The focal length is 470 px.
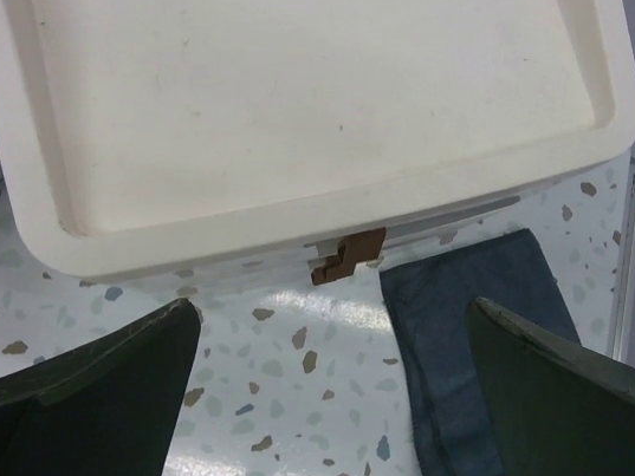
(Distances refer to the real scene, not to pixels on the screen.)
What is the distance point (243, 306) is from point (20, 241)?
200 mm

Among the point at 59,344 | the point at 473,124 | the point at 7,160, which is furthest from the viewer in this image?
the point at 59,344

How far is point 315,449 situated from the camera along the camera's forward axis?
1.338ft

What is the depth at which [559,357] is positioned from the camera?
0.297ft

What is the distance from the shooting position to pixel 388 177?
20.1 centimetres

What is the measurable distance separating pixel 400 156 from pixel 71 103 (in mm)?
138

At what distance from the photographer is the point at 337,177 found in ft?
0.650

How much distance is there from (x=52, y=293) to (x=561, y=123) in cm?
40.5

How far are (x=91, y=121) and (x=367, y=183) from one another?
11.4 cm

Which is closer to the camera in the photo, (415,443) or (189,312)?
(189,312)

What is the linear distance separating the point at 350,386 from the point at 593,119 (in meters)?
0.297

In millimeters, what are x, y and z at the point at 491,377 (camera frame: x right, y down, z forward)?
(47, 38, 123)

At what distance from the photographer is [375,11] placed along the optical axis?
0.214 m

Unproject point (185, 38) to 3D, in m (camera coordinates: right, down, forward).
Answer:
(-0.057, -0.085, 0.202)

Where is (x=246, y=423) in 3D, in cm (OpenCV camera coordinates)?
(-6.2, 16.3, 40.5)

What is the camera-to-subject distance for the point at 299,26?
0.683ft

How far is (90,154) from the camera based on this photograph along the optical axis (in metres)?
0.189

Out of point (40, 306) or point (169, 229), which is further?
point (40, 306)

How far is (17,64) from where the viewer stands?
0.180m

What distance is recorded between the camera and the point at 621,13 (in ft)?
0.709

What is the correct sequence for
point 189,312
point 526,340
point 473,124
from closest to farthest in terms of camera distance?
point 526,340, point 189,312, point 473,124

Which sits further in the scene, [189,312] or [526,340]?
[189,312]

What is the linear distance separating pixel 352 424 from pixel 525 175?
0.296 metres
